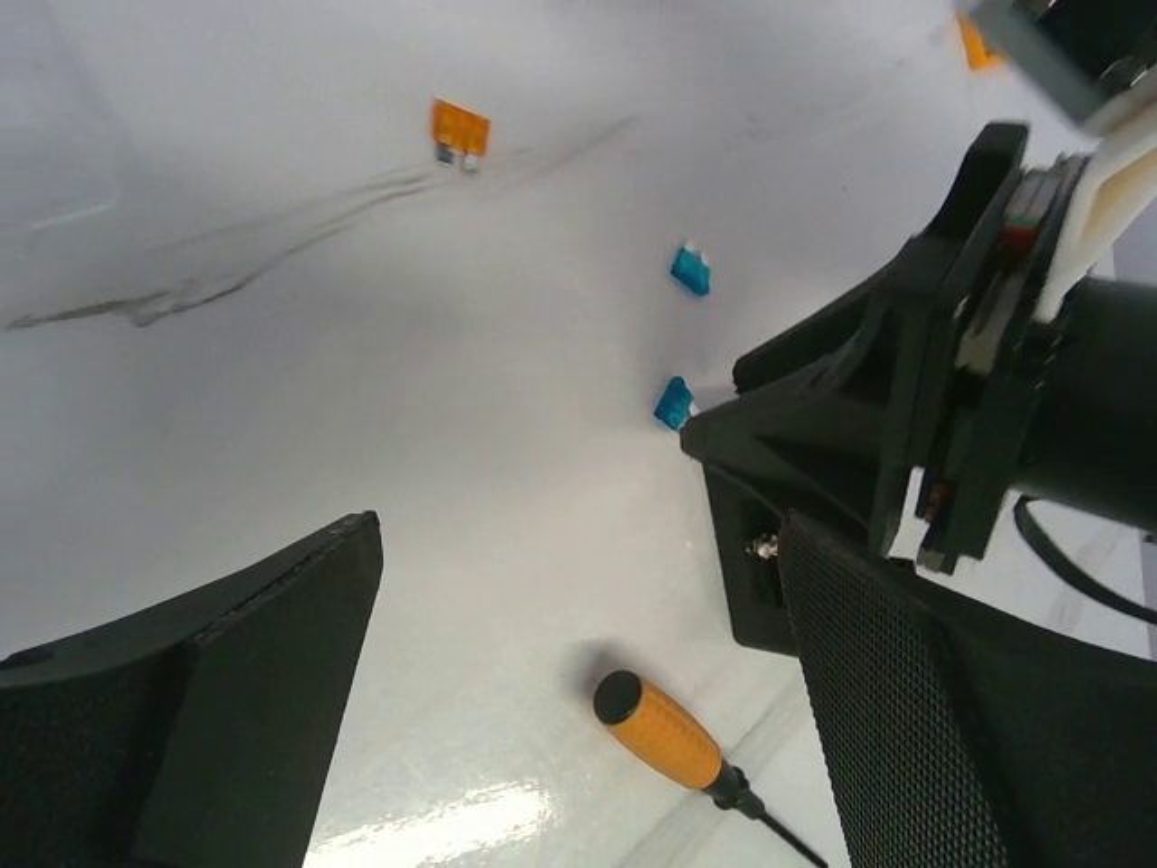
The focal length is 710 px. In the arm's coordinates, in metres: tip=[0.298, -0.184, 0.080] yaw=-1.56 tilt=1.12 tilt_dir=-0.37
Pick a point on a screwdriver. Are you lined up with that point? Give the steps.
Screwdriver: at (637, 713)
Where the gripper would land if lowered vertically: (403, 520)
Gap right in the picture ≈ 0.070 m
Gap up in the picture ≈ -0.062 m
Picture right, in the arm's axes = (cos(yaw), sin(yaw)) = (cos(-1.56), sin(-1.56)) = (0.011, -1.000)
Picture up, in the arm's axes = (-sin(yaw), cos(yaw)) = (1.000, 0.011)
Move = gap right * picture right + gap up * picture up = 0.070 * (0.011, -1.000) + (-0.062) * (1.000, 0.011) = (-0.061, -0.071) m
Goal = tip + move = (0.298, -0.184) + (-0.061, -0.071) = (0.237, -0.255) m
Distance to move = sqrt((-0.061)^2 + (-0.071)^2) = 0.094 m
Lined up (within 0.02 m)? 0.094 >= 0.02, so no
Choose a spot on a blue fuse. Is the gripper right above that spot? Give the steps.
Blue fuse: at (689, 270)
Where the gripper would land if lowered vertically: (403, 520)
Gap right in the picture ≈ 0.116 m
Gap up in the picture ≈ 0.099 m
Picture right, in the arm's axes = (cos(yaw), sin(yaw)) = (cos(-1.56), sin(-1.56)) = (0.011, -1.000)
Picture up, in the arm's axes = (-sin(yaw), cos(yaw)) = (1.000, 0.011)
Move = gap right * picture right + gap up * picture up = 0.116 * (0.011, -1.000) + 0.099 * (1.000, 0.011) = (0.100, -0.115) m
Goal = tip + move = (0.298, -0.184) + (0.100, -0.115) = (0.398, -0.299) m
Distance to move = sqrt(0.100^2 + (-0.115)^2) = 0.152 m
Lined up (within 0.02 m)? 0.152 >= 0.02, so no
